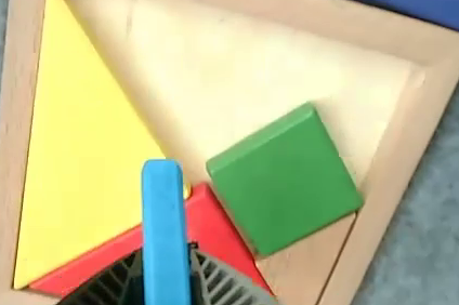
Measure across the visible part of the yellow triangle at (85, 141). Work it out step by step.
Real span: about 3.8 cm
Edges: (31, 135), (161, 150)
Span in pixels = sqrt((161 - 31)^2 + (150 - 135)^2) = 131 px
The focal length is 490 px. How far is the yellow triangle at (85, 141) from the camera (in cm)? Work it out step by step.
Distance = focal length * real span / span in pixels = 490 * 3.8 / 131 = 14.2 cm
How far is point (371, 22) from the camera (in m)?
0.128
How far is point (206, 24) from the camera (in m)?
0.135
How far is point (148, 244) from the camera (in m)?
0.113
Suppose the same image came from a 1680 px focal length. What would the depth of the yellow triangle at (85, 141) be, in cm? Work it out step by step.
Distance = focal length * real span / span in pixels = 1680 * 3.8 / 131 = 48.7 cm
